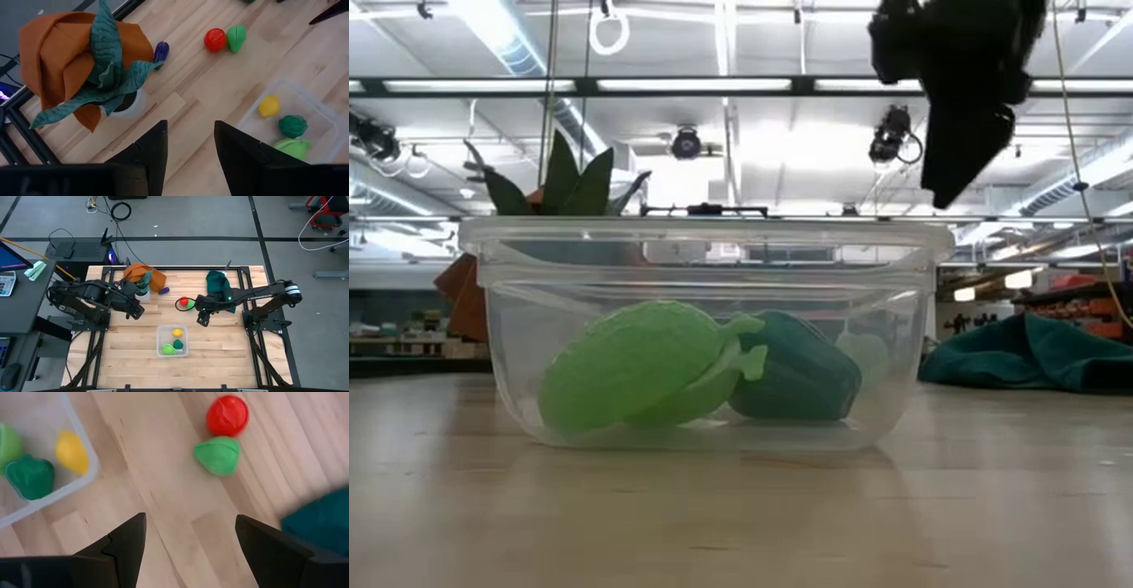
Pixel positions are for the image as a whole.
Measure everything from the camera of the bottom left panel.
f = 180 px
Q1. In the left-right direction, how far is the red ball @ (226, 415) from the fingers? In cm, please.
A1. 5.6 cm to the right to line up with the red ball @ (226, 415).

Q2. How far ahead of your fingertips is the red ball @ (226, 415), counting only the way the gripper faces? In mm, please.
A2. About 144 mm, forward only.

